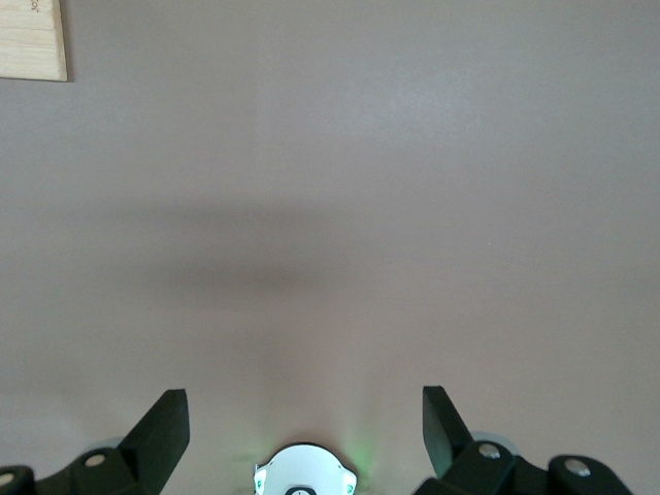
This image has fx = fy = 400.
how far apart the spot at pixel (118, 285) and the spot at pixel (240, 147)
[centimeters]

31.4 cm

I'd like the distance from the camera to the spot at pixel (581, 400). [centimeters]

69.6 cm

Let me know the depth of the spot at pixel (534, 202). [centimeters]

61.5 cm

